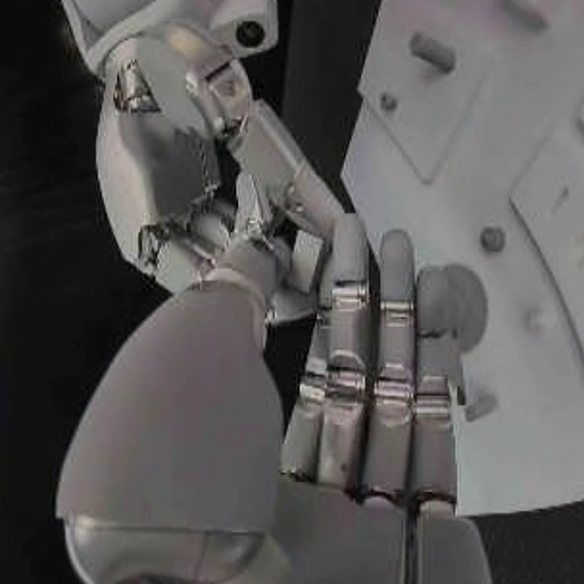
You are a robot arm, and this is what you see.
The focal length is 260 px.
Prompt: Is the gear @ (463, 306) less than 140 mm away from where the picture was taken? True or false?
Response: false

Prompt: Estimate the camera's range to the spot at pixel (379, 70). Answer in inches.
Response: 9.2 in

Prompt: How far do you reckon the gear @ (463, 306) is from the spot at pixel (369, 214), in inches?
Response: 6.7 in

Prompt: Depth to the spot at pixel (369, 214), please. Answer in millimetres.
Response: 322 mm

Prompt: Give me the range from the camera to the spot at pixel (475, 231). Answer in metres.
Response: 0.175 m

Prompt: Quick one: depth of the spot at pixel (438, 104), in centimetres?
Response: 17.7 cm

